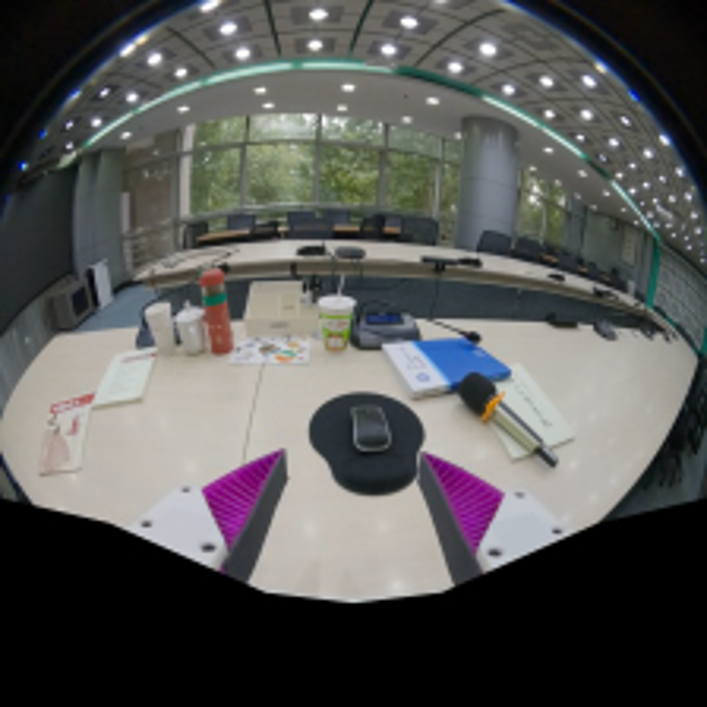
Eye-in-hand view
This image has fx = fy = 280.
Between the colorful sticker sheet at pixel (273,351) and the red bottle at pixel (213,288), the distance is 23.0 cm.
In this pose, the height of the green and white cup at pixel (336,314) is 13.6 cm.
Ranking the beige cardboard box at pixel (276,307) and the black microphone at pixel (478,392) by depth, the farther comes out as the beige cardboard box.
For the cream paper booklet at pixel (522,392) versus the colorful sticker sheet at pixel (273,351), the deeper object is the colorful sticker sheet.
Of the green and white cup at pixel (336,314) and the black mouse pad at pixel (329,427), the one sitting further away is the green and white cup.
